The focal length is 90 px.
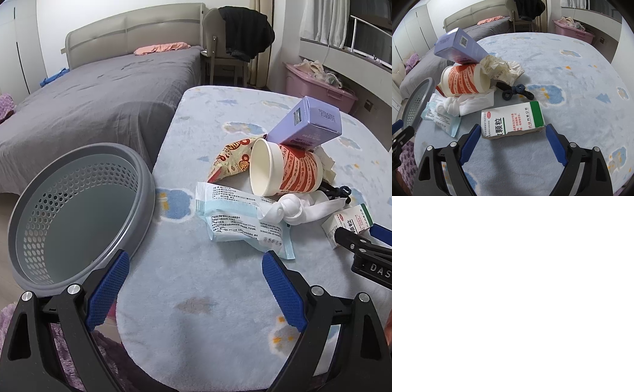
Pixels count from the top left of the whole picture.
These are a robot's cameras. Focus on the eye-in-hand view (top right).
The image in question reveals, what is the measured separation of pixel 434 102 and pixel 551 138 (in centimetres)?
21.5

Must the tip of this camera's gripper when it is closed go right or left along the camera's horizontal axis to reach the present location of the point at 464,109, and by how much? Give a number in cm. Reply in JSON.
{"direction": "left", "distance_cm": 7.4}

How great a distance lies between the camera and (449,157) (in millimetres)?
51

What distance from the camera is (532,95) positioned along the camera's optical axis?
0.151m

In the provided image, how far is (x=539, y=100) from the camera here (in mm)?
155

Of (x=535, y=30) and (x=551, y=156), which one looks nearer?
(x=551, y=156)

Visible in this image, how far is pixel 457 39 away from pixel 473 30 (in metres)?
1.065

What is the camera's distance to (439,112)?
126mm

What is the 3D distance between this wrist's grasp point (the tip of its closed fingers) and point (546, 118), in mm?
52

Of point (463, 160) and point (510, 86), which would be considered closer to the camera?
point (463, 160)

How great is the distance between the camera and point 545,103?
15.0 centimetres

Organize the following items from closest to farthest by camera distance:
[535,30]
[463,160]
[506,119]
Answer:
[463,160]
[506,119]
[535,30]

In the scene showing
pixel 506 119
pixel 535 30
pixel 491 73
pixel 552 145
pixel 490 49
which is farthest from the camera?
pixel 535 30

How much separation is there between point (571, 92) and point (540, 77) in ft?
0.232

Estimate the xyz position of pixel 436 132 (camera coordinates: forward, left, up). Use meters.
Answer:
(0.139, 0.164, -0.063)

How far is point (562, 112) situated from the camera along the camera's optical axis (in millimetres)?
137

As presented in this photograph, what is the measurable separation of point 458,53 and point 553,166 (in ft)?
0.646

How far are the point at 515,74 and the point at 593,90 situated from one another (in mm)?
178

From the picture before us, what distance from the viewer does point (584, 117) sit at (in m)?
0.124

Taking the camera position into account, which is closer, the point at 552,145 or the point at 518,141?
the point at 552,145

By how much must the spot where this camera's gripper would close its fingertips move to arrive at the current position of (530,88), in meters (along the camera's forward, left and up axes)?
(0.043, -0.030, 0.063)

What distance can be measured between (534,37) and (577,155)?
455 millimetres

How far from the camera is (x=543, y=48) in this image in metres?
0.269

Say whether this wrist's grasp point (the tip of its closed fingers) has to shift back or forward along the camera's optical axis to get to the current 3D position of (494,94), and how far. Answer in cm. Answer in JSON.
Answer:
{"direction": "forward", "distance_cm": 4.5}

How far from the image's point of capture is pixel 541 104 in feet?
0.492

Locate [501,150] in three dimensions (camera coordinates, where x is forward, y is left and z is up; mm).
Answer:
(116, 17, -66)

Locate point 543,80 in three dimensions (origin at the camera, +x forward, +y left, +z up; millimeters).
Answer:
(180, -62, 45)
